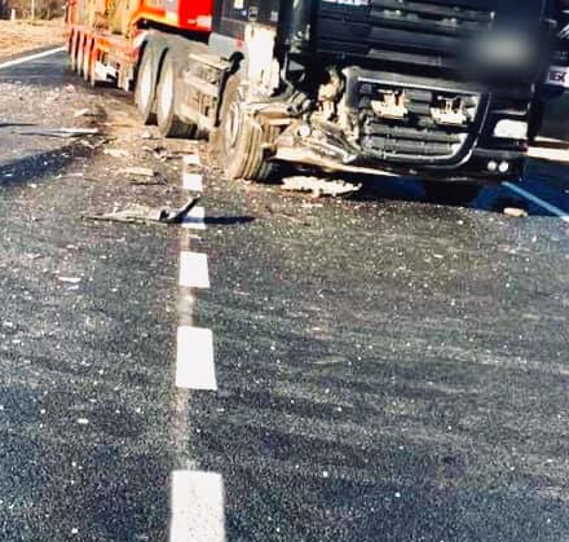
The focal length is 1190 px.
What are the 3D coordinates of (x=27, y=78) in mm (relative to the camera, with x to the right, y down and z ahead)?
(-4837, -3628, 22263)

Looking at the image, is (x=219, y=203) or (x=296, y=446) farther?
(x=219, y=203)

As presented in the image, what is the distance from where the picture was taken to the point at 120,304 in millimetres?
6913

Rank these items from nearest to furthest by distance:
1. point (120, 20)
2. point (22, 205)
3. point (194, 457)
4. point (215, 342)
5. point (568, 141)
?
point (194, 457), point (215, 342), point (22, 205), point (568, 141), point (120, 20)

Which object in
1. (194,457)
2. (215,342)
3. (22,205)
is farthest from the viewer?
(22,205)

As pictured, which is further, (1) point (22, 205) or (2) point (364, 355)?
(1) point (22, 205)

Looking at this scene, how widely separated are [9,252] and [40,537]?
4257mm

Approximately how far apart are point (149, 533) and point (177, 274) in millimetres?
3905

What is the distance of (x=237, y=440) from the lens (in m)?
4.95

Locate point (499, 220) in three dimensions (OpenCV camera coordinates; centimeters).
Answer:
(211, -50, 1169)

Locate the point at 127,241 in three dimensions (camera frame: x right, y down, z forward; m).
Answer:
(-1.15, -0.22, 8.74)

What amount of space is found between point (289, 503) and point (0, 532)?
1.04 meters

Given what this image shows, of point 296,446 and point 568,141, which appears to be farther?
point 568,141

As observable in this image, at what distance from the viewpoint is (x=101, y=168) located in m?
12.0

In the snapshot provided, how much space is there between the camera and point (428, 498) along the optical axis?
4562mm

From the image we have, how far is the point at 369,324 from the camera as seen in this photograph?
711 centimetres

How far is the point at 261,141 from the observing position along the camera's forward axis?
11.4 meters

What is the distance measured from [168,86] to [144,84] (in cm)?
137

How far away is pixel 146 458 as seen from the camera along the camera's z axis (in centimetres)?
465

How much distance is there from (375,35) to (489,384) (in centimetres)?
490

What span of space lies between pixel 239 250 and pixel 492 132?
10.7 feet

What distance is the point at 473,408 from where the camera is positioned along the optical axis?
5698 millimetres

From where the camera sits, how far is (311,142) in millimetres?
10833
